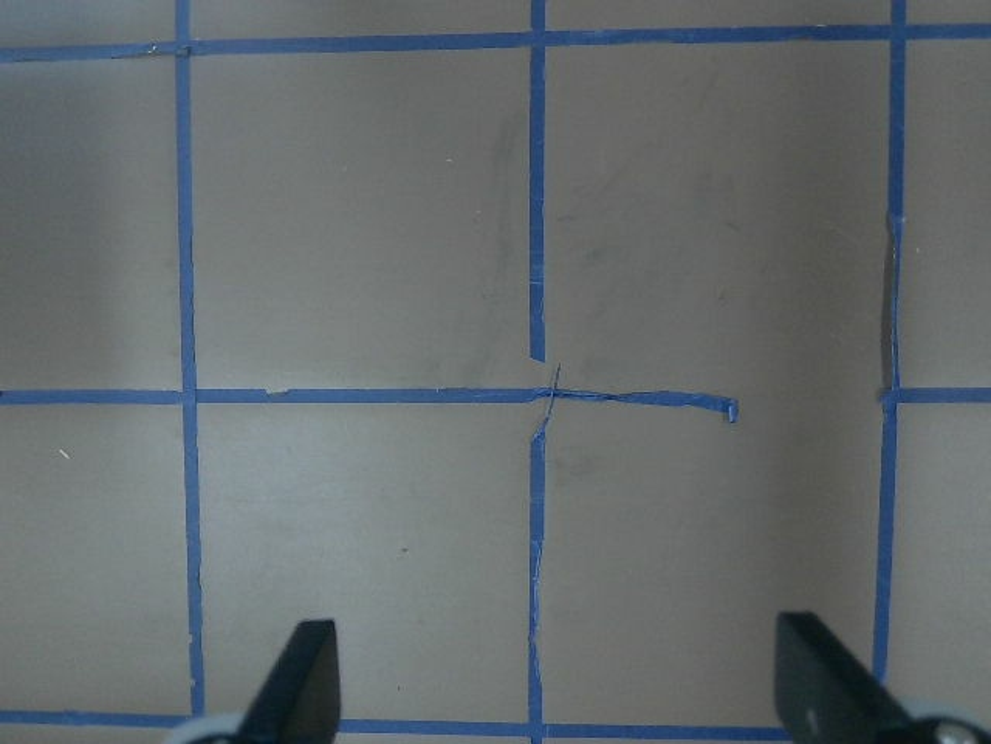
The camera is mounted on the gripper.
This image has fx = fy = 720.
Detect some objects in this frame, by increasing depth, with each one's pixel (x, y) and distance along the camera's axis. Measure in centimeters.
1. blue tape: [951, 31], 46.6 cm
2. blue tape: [923, 396], 48.3 cm
3. blue tape: [886, 524], 49.0 cm
4. blue tape: [149, 48], 49.0 cm
5. blue tape: [538, 465], 49.8 cm
6. blue tape: [73, 396], 51.0 cm
7. blue tape: [13, 716], 52.9 cm

